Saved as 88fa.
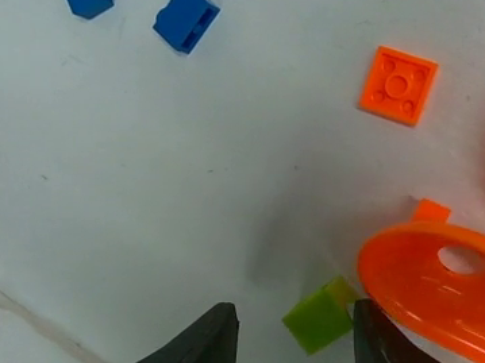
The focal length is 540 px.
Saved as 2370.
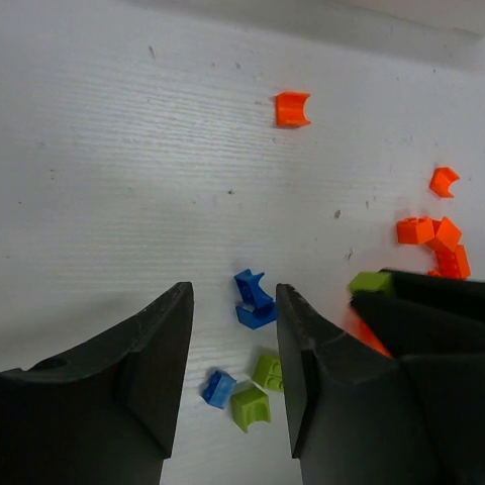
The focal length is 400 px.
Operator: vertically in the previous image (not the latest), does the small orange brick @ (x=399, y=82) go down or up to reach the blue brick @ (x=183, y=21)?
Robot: Up.
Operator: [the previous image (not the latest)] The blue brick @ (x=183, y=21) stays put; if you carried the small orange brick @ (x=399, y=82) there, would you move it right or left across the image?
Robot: Left.
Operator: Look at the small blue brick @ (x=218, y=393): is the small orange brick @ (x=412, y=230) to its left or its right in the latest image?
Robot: Right.
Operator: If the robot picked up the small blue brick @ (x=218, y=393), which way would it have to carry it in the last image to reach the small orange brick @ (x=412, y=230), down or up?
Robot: Up.
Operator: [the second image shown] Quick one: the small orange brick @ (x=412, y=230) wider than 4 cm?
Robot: No.
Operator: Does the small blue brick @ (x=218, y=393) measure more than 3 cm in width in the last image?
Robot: No.
